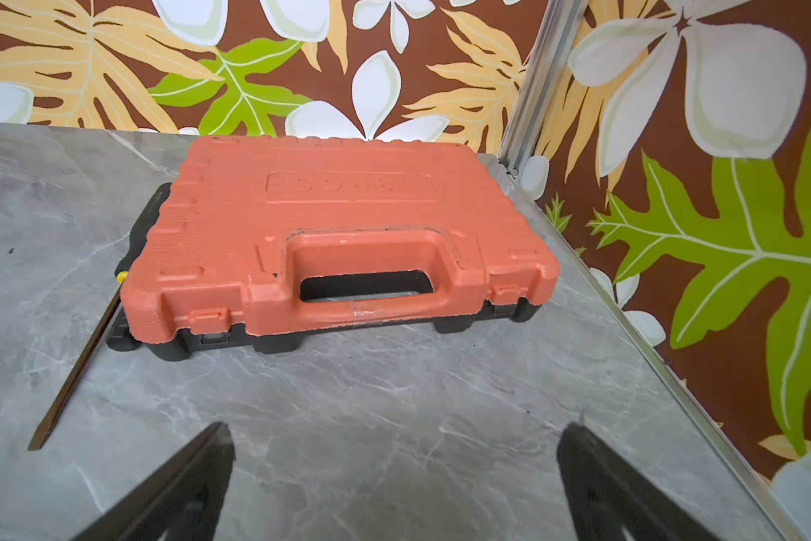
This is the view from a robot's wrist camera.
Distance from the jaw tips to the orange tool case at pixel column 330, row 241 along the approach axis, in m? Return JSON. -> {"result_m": 0.133}
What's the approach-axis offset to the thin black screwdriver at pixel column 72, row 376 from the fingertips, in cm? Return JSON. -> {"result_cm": 7.3}
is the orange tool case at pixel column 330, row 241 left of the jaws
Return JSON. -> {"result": true}
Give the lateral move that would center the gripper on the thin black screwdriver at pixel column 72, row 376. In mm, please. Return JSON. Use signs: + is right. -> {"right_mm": -180}
